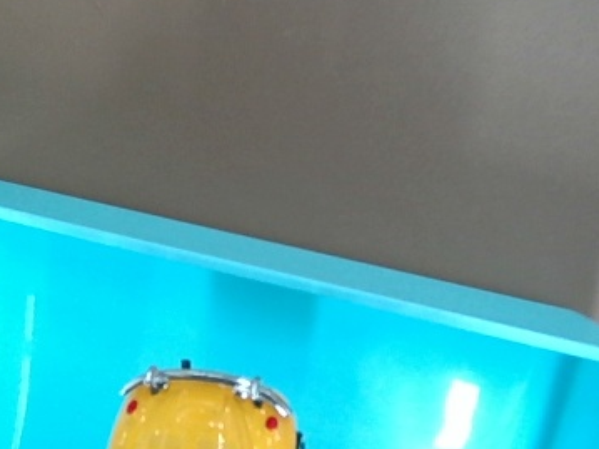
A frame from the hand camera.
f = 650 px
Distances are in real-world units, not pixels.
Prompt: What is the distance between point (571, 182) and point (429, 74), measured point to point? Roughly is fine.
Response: 7 centimetres

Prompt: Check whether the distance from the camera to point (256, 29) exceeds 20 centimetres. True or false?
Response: True

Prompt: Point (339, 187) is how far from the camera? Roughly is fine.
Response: 28 centimetres

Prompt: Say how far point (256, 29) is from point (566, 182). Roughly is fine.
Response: 14 centimetres

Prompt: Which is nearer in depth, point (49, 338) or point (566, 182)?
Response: Point (566, 182)

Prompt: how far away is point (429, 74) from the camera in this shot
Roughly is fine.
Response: 27 centimetres

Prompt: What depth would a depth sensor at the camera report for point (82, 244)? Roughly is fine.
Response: 30 centimetres

